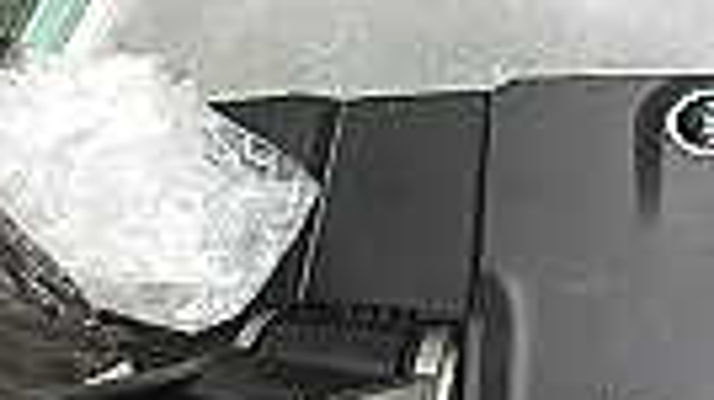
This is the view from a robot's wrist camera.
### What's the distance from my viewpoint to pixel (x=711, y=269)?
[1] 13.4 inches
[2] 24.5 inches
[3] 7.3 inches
[1] 13.4 inches

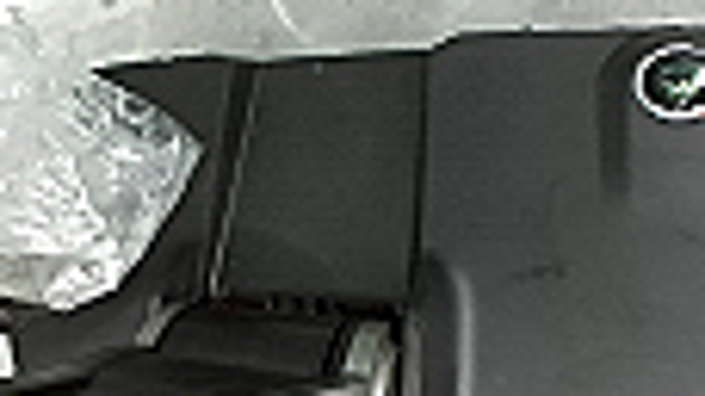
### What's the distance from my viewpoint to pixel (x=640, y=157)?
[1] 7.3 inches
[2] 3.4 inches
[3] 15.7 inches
[3] 15.7 inches

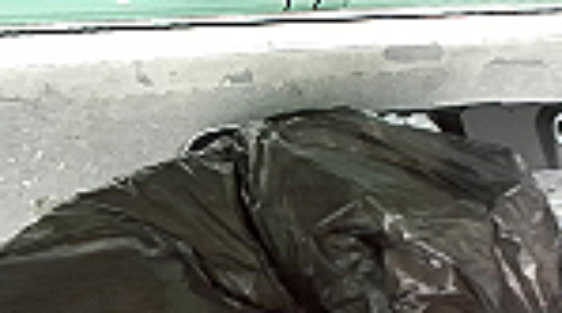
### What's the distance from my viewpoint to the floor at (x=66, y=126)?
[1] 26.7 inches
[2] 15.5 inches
[1] 26.7 inches

